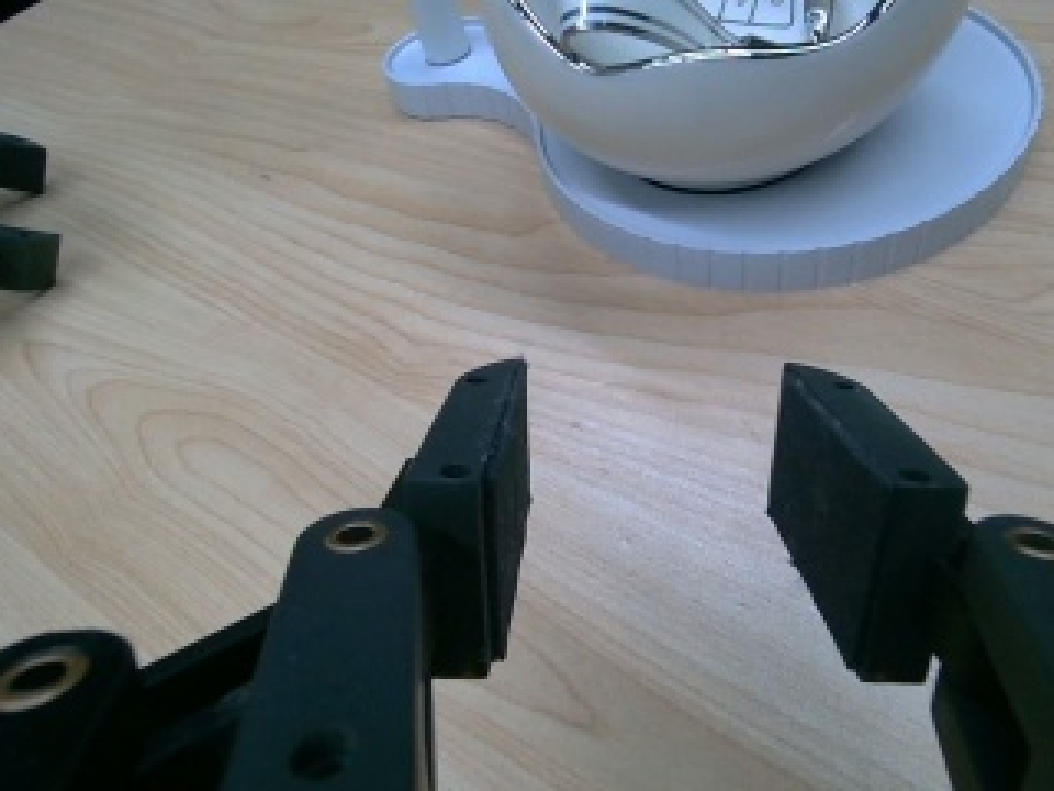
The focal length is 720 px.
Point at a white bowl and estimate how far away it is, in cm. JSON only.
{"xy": [706, 120], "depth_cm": 17.4}
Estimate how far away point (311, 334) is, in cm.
23.5
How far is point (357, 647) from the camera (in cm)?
5.6
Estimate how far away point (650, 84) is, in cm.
16.8
